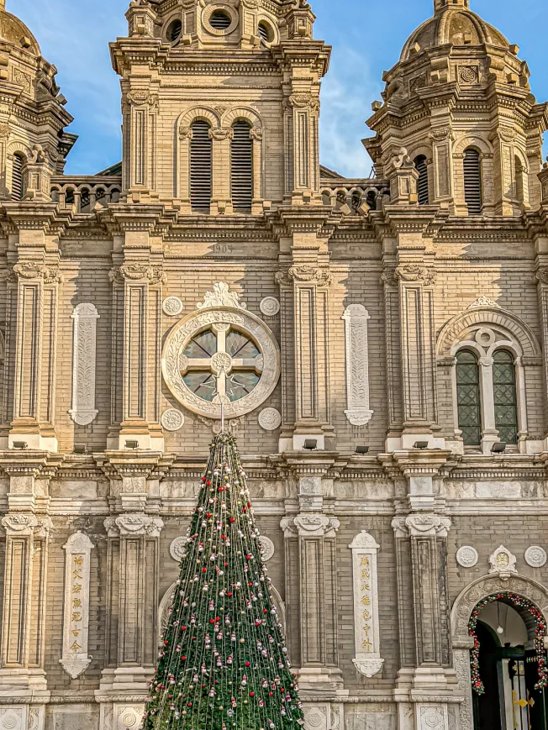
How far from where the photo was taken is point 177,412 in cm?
2924

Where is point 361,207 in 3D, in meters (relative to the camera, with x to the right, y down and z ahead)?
(2.27, -4.08, 30.82)

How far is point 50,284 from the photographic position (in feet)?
97.0

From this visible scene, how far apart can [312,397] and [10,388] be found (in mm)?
7421

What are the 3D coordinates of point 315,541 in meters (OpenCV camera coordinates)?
(0.99, 4.20, 27.65)

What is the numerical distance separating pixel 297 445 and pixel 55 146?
12.4 metres

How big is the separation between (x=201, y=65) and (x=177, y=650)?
1657 cm

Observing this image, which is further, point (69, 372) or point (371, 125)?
point (371, 125)

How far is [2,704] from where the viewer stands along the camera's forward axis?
25820mm

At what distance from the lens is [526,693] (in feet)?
99.0

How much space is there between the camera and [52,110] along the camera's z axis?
33.9m

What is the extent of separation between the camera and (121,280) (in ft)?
97.2

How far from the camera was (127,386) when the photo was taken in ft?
94.1

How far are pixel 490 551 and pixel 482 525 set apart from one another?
0.67 metres

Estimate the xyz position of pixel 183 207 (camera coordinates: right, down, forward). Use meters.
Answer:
(-2.35, -4.08, 30.72)

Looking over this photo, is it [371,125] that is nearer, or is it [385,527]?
[385,527]

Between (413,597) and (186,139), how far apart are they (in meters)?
13.4

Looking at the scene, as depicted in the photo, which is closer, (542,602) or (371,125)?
(542,602)

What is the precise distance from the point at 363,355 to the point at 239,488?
23.0ft

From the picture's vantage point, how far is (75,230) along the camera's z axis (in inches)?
1192

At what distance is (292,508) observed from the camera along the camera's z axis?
2796 cm
